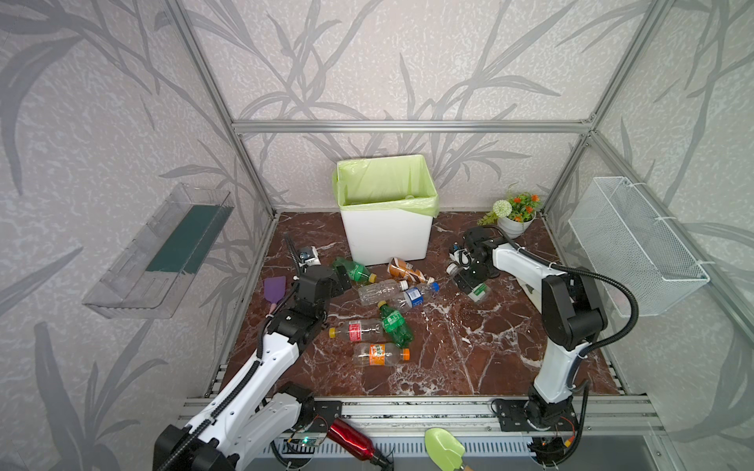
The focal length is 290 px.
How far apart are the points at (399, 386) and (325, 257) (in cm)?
52.3
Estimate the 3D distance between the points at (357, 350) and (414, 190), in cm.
58.2
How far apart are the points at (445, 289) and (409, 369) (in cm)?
29.6
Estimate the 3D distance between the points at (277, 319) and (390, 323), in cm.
39.7
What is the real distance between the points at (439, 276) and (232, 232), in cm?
74.5
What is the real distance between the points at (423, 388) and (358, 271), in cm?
40.9
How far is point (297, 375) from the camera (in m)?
0.821
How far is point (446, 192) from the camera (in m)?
1.226
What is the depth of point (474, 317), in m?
0.937
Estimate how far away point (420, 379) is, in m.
0.814
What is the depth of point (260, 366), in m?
0.480
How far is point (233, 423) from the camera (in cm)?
41.8
